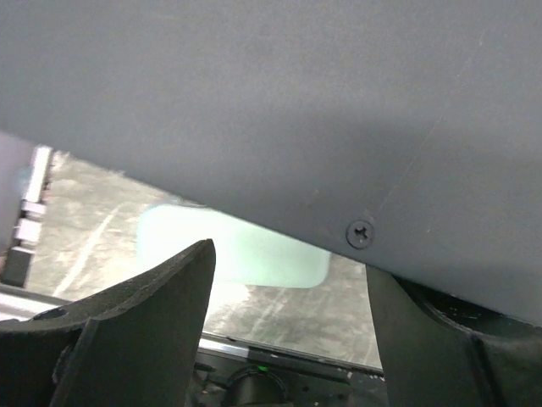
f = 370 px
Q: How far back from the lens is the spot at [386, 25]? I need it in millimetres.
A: approx. 94 millimetres
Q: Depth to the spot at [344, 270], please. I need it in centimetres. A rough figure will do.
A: approx. 39 centimetres
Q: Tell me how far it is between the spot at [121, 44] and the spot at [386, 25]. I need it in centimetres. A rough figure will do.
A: approx. 7 centimetres
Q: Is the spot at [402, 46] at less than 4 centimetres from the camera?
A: nope
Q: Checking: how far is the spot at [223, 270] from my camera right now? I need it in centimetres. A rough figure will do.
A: approx. 33 centimetres
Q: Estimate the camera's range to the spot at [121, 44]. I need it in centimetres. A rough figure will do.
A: approx. 10 centimetres
